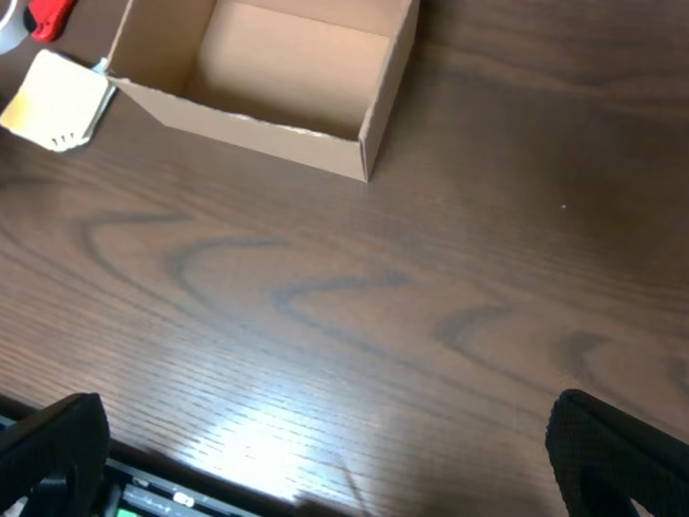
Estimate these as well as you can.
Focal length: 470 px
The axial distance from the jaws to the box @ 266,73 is 369 mm.
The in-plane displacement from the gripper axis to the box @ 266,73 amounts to 54 mm to the left and 47 mm up.
